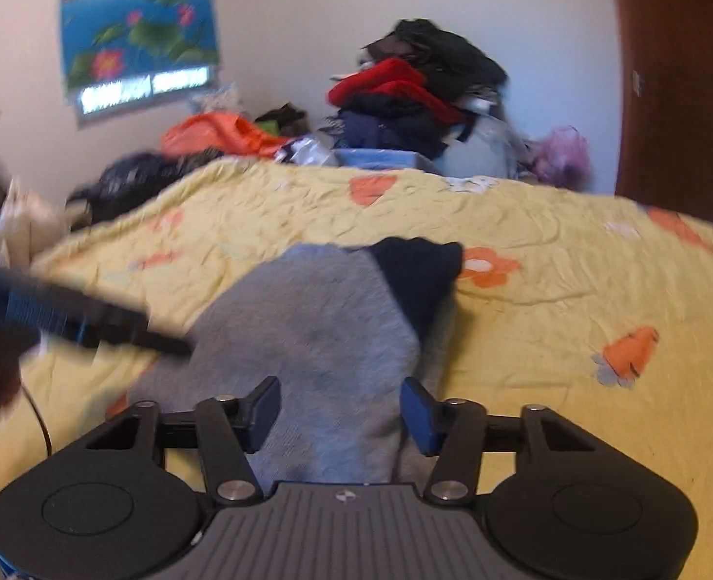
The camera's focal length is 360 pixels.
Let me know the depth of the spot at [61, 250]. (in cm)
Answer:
~56.8 cm.
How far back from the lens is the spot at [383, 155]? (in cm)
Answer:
~93.0 cm.
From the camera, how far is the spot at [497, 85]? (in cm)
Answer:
~183.1 cm.
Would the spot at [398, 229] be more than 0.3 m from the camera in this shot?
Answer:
Yes.
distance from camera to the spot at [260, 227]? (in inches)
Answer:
~21.2 in.
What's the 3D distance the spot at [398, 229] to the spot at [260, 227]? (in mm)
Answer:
~210 mm.
